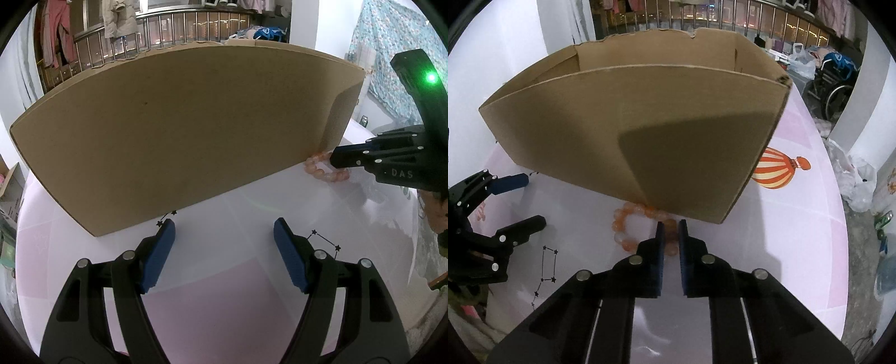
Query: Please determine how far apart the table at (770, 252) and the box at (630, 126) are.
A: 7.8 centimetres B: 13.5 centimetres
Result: B
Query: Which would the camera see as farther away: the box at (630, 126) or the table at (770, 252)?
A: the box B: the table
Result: B
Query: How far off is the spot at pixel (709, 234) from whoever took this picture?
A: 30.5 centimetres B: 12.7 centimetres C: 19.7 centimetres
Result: B
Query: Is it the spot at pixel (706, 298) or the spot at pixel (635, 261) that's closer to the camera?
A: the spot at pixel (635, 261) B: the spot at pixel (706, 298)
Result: A
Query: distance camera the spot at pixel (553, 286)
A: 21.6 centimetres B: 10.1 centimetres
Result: B
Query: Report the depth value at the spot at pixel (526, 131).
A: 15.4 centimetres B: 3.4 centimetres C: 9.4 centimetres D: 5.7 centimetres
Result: C
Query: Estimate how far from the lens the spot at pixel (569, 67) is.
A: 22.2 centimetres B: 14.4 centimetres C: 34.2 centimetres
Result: A
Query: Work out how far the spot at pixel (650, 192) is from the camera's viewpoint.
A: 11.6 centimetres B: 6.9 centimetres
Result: A
